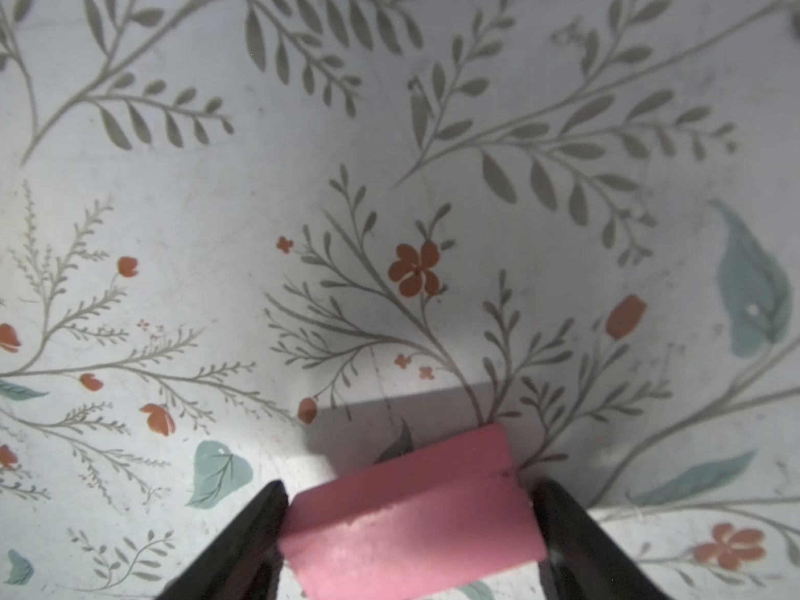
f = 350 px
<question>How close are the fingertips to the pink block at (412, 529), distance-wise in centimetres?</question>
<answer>About 1.3 cm.</answer>
